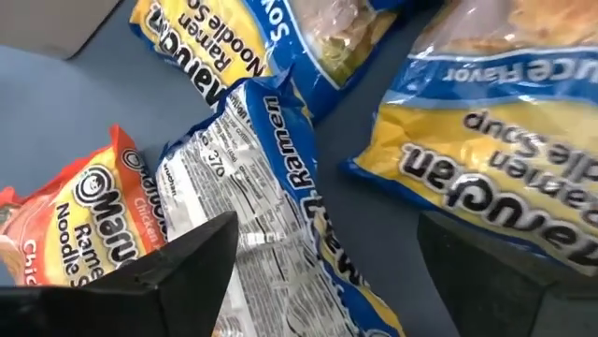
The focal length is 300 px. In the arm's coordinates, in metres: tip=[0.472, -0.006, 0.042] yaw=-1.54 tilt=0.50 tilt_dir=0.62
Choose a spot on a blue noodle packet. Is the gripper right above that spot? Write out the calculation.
Blue noodle packet: at (279, 187)
Going straight down, the gripper lands at: (348, 214)
Gap right in the picture ~ -0.020 m
Gap up in the picture ~ 0.014 m
Picture right, in the arm's axes = (cos(yaw), sin(yaw)) = (cos(-1.54), sin(-1.54)) = (0.031, -1.000)
Picture up, in the arm's axes = (-sin(yaw), cos(yaw)) = (1.000, 0.031)
Move = gap right * picture right + gap up * picture up = -0.020 * (0.031, -1.000) + 0.014 * (1.000, 0.031) = (0.013, 0.020) m
Goal = tip + move = (0.472, -0.006) + (0.013, 0.020) = (0.485, 0.014) m
Distance to move = sqrt(0.013**2 + 0.020**2) = 0.024 m
Lined up (within 0.02 m)? 0.024 >= 0.02, so no
